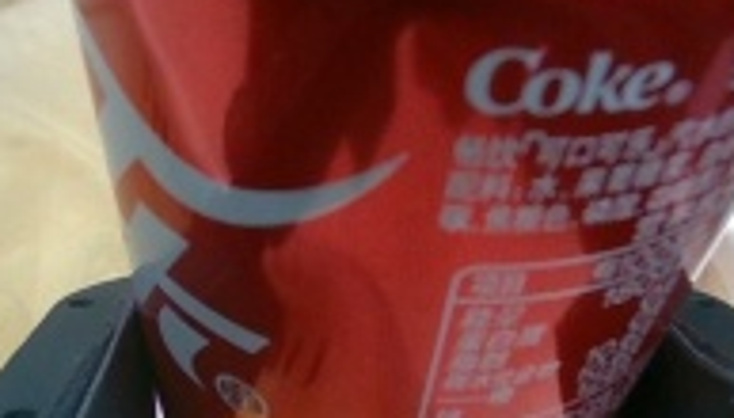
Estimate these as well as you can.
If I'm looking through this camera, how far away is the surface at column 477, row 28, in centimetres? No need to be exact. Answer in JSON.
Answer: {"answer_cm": 4}
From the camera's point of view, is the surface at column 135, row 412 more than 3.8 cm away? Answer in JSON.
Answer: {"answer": true}
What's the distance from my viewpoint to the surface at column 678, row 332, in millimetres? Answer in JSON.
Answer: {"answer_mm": 87}
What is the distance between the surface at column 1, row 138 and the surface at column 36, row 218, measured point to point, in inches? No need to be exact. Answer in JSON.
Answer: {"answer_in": 1}
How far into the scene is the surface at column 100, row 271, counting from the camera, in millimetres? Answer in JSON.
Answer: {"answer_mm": 225}
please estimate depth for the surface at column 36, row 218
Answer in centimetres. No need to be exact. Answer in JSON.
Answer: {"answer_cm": 20}
